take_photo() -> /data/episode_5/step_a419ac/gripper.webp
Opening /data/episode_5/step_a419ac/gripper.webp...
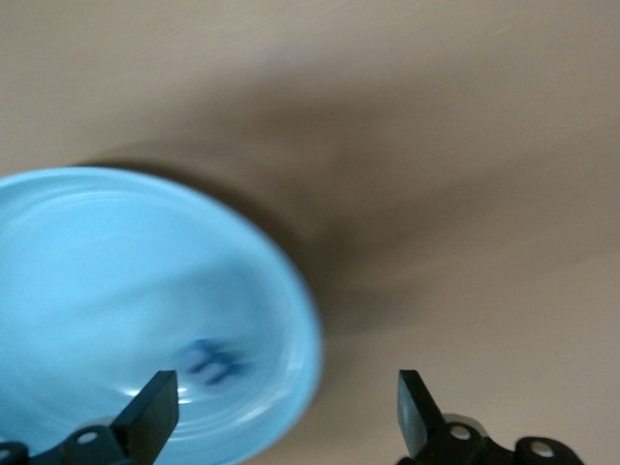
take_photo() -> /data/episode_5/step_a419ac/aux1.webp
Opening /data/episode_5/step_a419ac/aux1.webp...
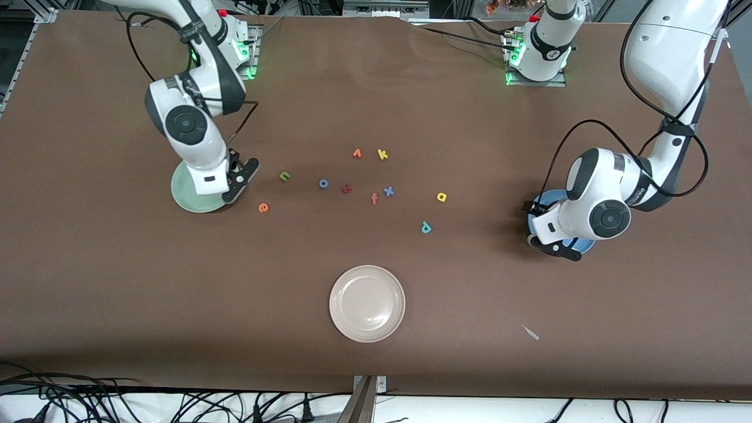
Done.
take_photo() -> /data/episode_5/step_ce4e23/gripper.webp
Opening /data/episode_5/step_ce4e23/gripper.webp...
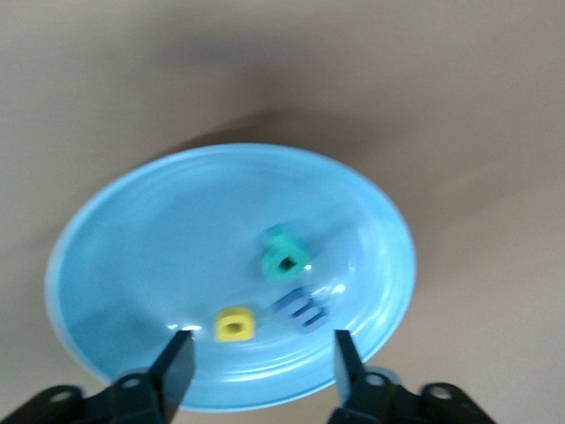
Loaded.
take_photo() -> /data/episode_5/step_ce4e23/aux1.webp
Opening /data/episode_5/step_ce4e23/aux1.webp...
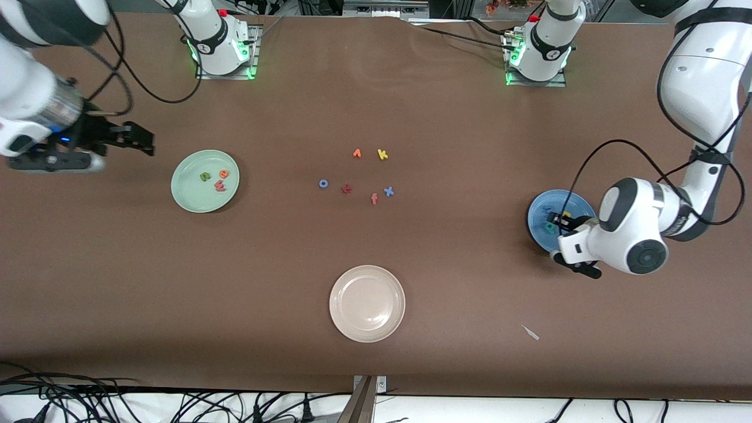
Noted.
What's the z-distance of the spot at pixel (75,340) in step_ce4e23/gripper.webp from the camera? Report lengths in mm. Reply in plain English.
The range from the camera to the spot at pixel (75,340) in step_ce4e23/gripper.webp is 188 millimeters.
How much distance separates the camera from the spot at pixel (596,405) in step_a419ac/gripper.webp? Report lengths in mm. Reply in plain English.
The range from the camera to the spot at pixel (596,405) in step_a419ac/gripper.webp is 260 millimeters.
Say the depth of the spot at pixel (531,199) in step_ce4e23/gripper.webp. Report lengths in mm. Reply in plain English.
The z-distance from the camera to the spot at pixel (531,199) in step_ce4e23/gripper.webp is 216 millimeters.
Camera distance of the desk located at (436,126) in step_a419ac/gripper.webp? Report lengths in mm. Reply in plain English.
The z-distance from the camera to the desk located at (436,126) in step_a419ac/gripper.webp is 174 millimeters.
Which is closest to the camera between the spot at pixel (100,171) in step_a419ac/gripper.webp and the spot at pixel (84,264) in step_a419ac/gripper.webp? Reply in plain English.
In the comparison between the spot at pixel (100,171) in step_a419ac/gripper.webp and the spot at pixel (84,264) in step_a419ac/gripper.webp, the closer to the camera is the spot at pixel (100,171) in step_a419ac/gripper.webp.
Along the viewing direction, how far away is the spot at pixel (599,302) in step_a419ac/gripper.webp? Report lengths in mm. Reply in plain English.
The depth at the spot at pixel (599,302) in step_a419ac/gripper.webp is 223 millimeters.
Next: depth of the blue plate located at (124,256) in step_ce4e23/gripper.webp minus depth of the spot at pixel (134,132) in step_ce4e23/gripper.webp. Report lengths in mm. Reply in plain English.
Relative to the spot at pixel (134,132) in step_ce4e23/gripper.webp, the blue plate located at (124,256) in step_ce4e23/gripper.webp is further back by 27 millimeters.
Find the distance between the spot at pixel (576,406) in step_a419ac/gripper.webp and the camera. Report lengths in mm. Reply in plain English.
The camera's distance to the spot at pixel (576,406) in step_a419ac/gripper.webp comes out to 260 millimeters.
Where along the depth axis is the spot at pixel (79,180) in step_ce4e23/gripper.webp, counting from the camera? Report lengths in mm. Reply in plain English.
The range from the camera to the spot at pixel (79,180) in step_ce4e23/gripper.webp is 164 millimeters.
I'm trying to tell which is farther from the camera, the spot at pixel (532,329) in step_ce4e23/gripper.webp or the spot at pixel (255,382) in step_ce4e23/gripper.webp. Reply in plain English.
Depth comparison of the spot at pixel (532,329) in step_ce4e23/gripper.webp and the spot at pixel (255,382) in step_ce4e23/gripper.webp: the farther is the spot at pixel (532,329) in step_ce4e23/gripper.webp.
